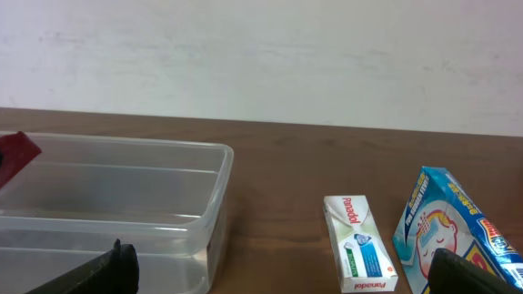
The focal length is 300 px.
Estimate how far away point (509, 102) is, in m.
0.589
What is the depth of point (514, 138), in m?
0.614
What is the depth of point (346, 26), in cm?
52.2
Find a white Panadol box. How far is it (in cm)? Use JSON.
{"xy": [367, 273], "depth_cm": 27.1}
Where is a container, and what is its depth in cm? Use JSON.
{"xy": [133, 190], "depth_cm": 33.9}
